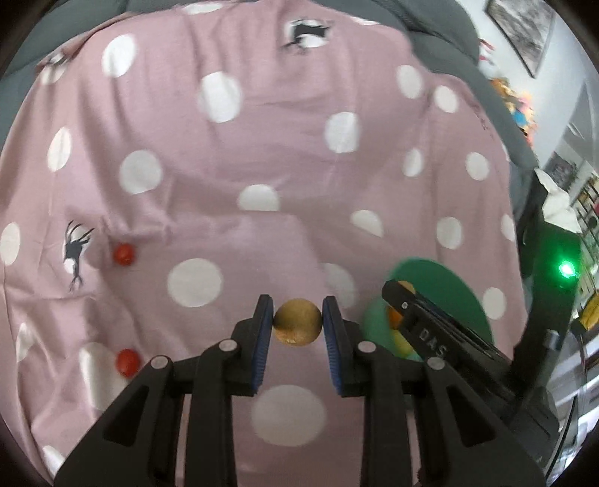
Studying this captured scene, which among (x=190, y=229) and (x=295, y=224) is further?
(x=295, y=224)

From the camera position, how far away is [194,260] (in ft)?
0.917

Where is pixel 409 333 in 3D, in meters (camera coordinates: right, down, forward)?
(0.056, 0.045, 0.102)

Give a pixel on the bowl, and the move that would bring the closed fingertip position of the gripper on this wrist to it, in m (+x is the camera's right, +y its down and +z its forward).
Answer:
(438, 284), offset (0.210, 0.025, 0.169)

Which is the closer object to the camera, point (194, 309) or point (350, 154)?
point (194, 309)

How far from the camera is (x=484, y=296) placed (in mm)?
364

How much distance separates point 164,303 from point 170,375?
20.3 cm

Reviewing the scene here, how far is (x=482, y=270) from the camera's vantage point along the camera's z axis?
38.1 centimetres

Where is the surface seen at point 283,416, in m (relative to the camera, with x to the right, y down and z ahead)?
(-0.015, 0.162, 0.173)

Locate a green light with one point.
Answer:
(566, 269)

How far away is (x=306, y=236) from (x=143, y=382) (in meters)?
0.275

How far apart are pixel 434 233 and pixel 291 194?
31.0 cm

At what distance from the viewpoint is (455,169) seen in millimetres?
410

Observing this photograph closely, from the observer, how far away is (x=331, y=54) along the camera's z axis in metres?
0.256

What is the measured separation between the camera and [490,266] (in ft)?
1.239

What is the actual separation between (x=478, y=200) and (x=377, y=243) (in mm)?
292

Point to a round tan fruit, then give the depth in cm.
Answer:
(298,326), 11.3 cm

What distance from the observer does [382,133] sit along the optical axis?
0.356 metres

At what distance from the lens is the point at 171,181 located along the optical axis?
292 millimetres

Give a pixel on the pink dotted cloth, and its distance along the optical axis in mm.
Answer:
[262, 157], 329 mm

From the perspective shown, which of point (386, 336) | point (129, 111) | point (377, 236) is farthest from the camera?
point (377, 236)
